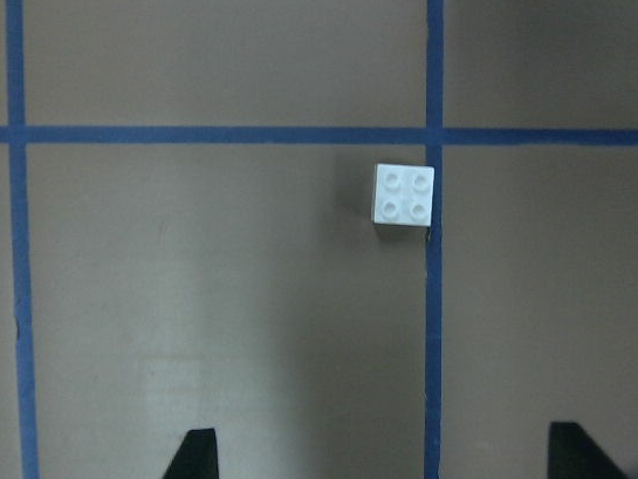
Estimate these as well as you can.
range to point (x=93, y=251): 32 centimetres
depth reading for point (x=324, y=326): 33 centimetres
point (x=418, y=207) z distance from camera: 30 centimetres
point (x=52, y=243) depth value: 32 centimetres
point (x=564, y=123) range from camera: 32 centimetres
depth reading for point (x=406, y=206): 30 centimetres
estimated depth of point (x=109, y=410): 33 centimetres
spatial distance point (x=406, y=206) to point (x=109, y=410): 21 centimetres
